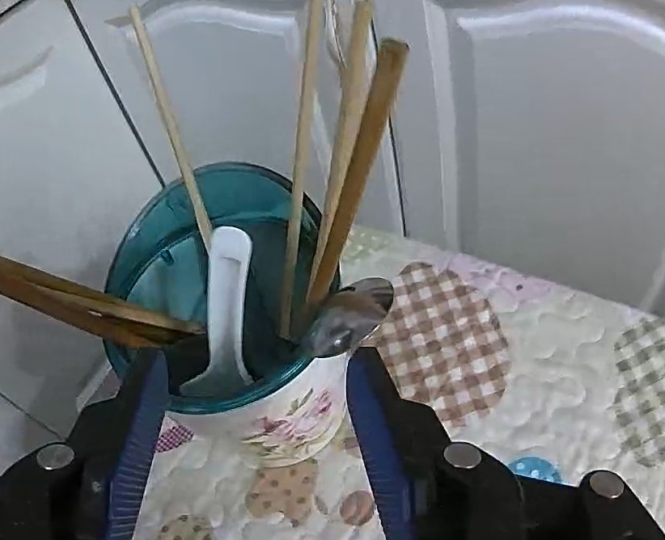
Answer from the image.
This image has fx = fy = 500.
**Distance of the quilted worktop at (607, 428) from the lens in centimeters? No need to be exact. Use a full sentence.**
In this image, the depth of the quilted worktop at (607, 428) is roughly 26 cm.

**Which is closer to where the photo was taken from, the white spoon at (229, 299) or point (649, 35)? Use a full sentence.**
For the white spoon at (229, 299) versus point (649, 35), closer to the camera is the white spoon at (229, 299).

**Need to know the nearer one: point (227, 537) or point (454, 354). Use a full sentence.**
Out of point (227, 537) and point (454, 354), closest to the camera is point (227, 537).

